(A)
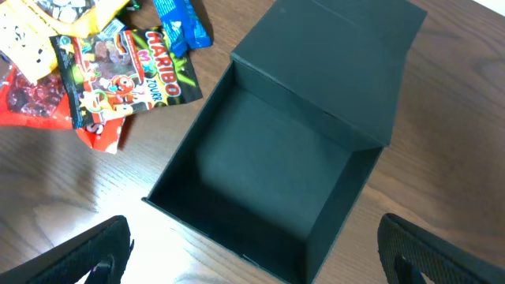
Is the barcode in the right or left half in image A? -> left
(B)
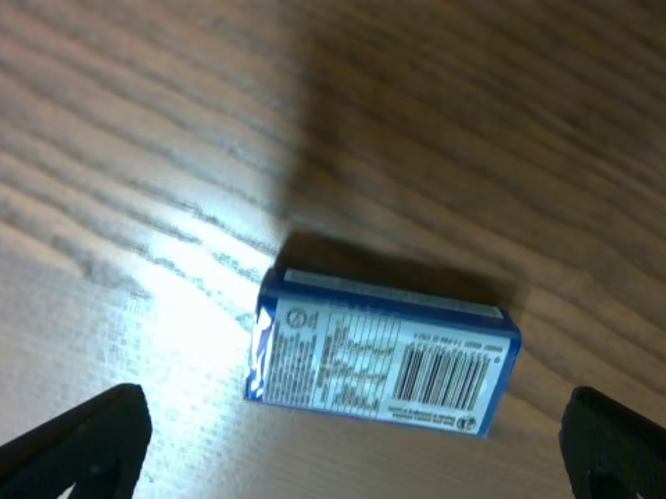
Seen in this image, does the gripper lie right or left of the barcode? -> left
